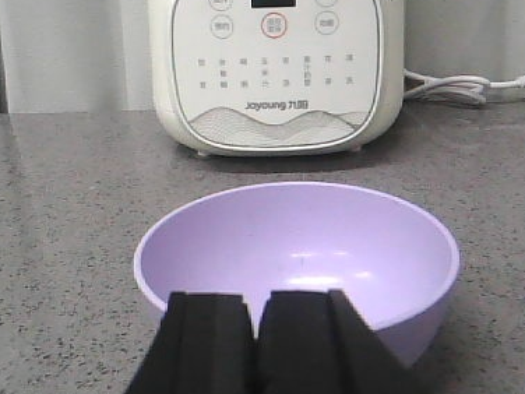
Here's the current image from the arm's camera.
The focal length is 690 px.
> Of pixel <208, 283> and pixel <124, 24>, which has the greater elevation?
pixel <124, 24>
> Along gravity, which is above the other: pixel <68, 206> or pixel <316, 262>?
pixel <316, 262>
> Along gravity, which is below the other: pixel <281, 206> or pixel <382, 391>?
pixel <281, 206>
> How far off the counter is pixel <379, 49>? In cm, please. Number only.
9.1
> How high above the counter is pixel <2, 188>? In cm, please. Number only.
0.0
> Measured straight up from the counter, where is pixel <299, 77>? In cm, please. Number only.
7.5
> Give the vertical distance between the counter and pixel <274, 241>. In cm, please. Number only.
3.4
